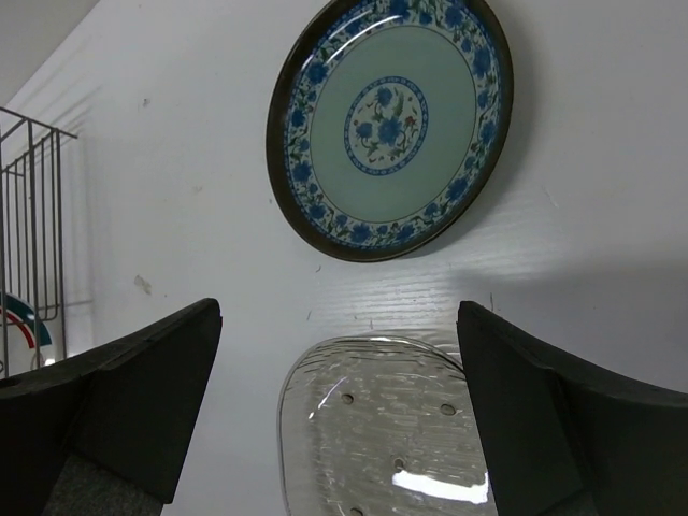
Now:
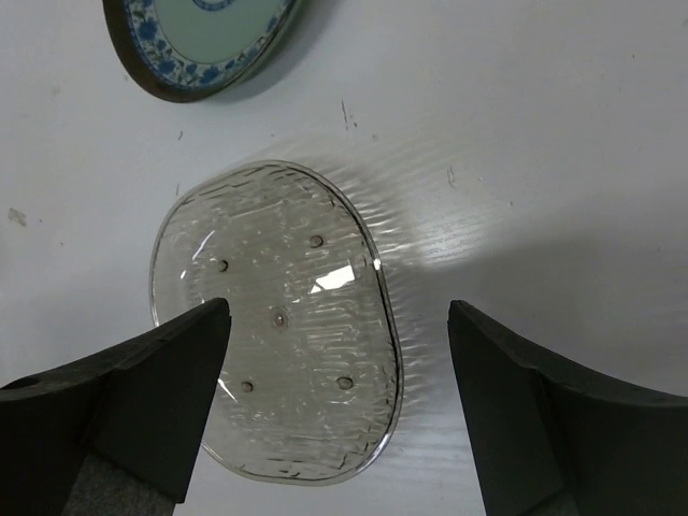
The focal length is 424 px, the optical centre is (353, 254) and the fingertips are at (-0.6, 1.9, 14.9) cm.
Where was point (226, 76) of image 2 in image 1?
[379, 243]
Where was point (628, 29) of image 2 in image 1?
out of view
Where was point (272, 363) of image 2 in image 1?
[385, 500]
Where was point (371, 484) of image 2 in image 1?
out of view
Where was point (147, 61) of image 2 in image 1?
[299, 203]
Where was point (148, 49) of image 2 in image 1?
[301, 191]
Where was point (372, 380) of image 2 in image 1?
out of view
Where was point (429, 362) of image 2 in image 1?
out of view
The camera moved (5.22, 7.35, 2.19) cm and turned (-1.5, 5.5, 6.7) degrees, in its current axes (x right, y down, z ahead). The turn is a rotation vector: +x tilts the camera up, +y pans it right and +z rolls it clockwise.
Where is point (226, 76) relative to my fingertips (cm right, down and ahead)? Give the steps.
Match in image 1: (379, 243)
Lens distortion: small
Corrected for the turn = (379, 243) rotated by (1.5, -5.5, -6.7) degrees = (336, 231)
Parallax in y = 231 - 76 = 155 px
Pixels from centre = 231 - 254 = -23 px
Depth = (focal length · move down - pixels from centre · move ahead) / parallax = (424 · 7.35 - (-23) · 2.19) / 155 = (3116.4 - (-50.37)) / 155 = 3166.77 / 155 = 20.4 cm
Right of the camera = (x - centre x) · depth / focal length = (226 - 353) · 20.4 / 424 = -6.1 cm
Down from the camera = (y - centre y) · depth / focal length = (76 - 254) · 20.4 / 424 = -8.6 cm
Offset = (right, down, depth) - fingertips = (-6.1, -8.6, 20.4) - (-0.6, 1.9, 14.9) = (-5.5, -10.5, 5.5) cm
Would the fingertips close on that exact spot? no
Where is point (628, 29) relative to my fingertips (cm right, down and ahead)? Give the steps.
Match in image 1: out of view, so can't triangulate
Depth by eye ≈ 12.9 cm
Right of the camera ≈ 8.5 cm
Down from the camera ≈ -7.0 cm
Offset = (right, down, depth) - fingertips = (8.5, -7.0, 12.9) - (-0.6, 1.9, 14.9) = (9.1, -8.9, -2.0) cm
Would the fingertips close on that exact spot? no
